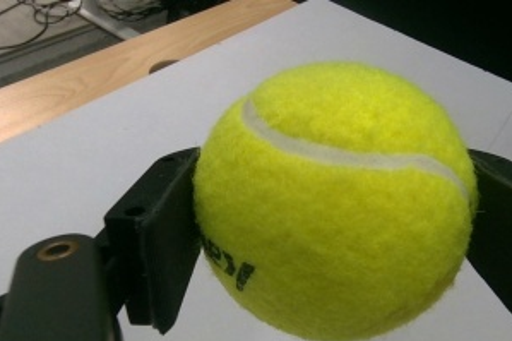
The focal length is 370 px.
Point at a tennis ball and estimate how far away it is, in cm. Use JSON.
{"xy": [336, 180], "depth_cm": 7.2}
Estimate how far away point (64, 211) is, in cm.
25.1
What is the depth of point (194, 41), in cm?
45.2
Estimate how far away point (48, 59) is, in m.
1.531
